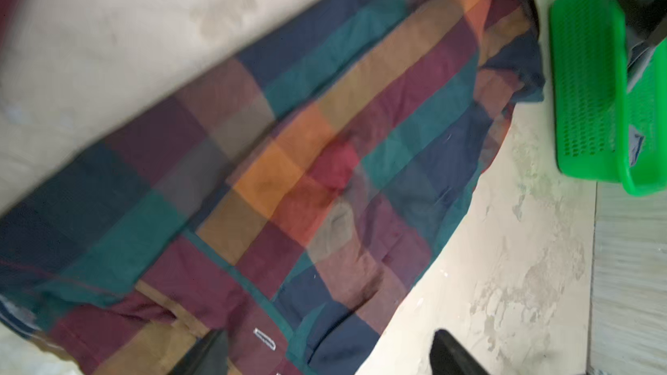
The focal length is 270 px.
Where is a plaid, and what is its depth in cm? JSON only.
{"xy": [261, 214], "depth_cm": 21.1}
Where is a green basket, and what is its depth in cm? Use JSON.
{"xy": [600, 115], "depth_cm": 42.7}
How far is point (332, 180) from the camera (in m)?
0.23
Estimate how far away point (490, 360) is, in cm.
38.2
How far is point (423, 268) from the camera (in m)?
0.29
